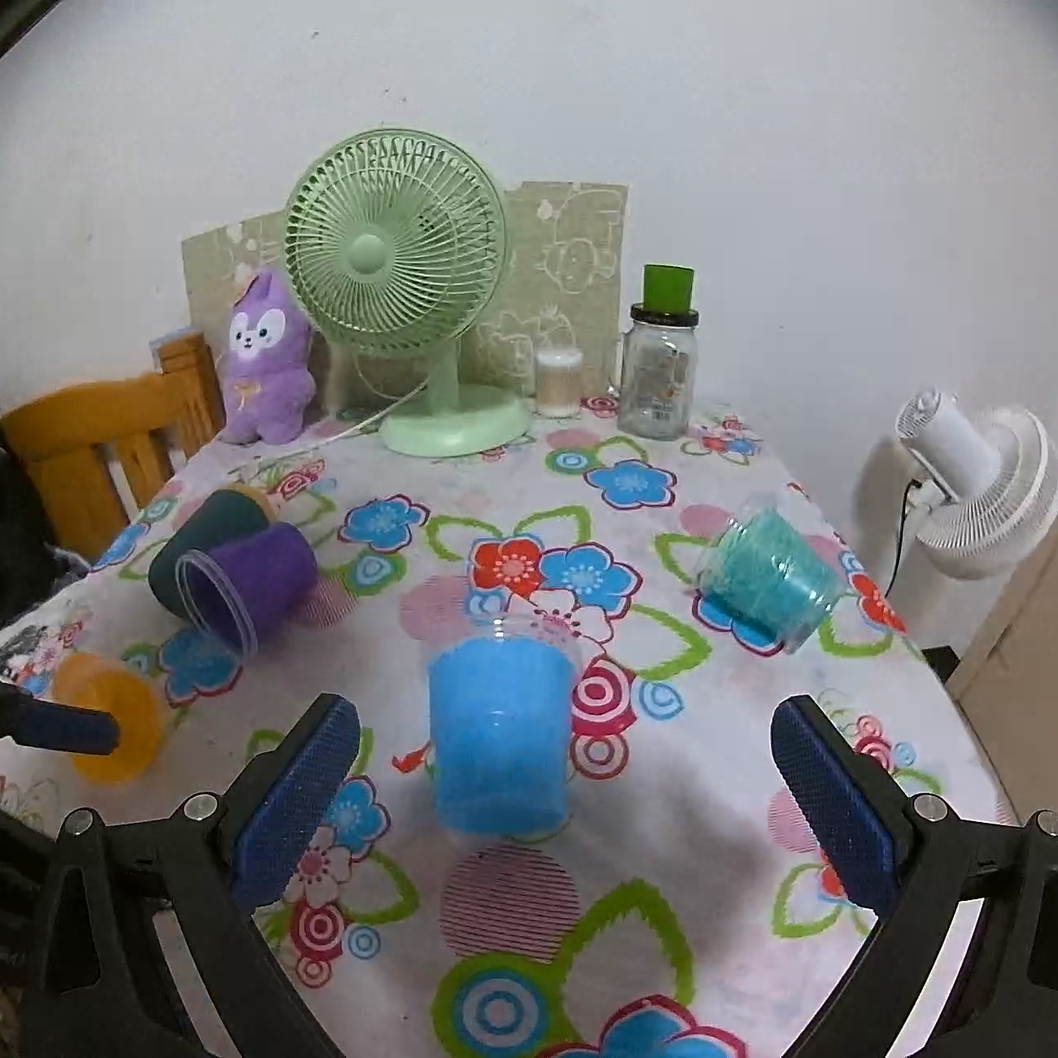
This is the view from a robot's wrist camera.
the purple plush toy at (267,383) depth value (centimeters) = 49.2
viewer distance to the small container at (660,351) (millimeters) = 478
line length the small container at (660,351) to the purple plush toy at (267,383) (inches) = 17.7
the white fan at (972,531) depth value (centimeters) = 51.9
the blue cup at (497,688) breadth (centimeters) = 5.8
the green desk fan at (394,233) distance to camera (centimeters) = 32.1
